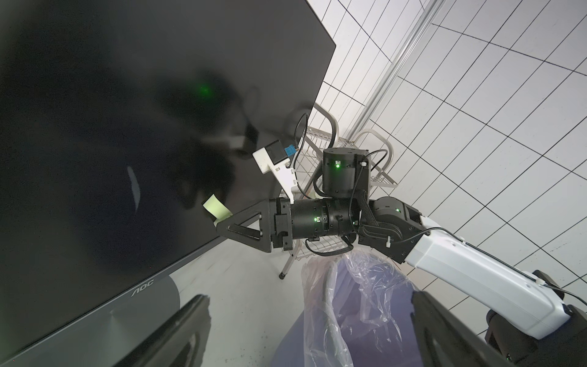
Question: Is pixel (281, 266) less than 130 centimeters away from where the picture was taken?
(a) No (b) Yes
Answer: b

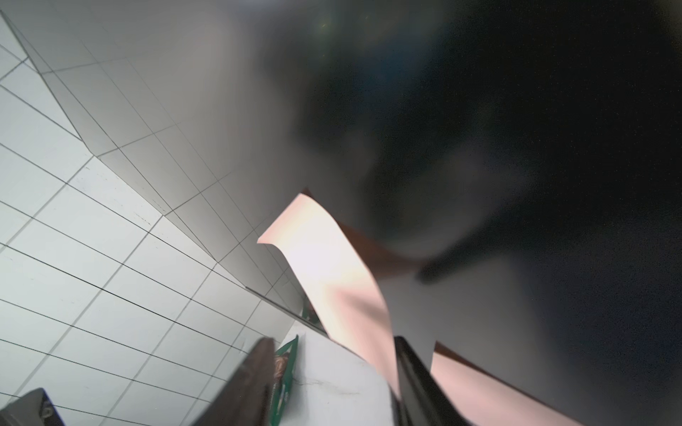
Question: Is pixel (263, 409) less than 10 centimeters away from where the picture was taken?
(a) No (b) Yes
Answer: b

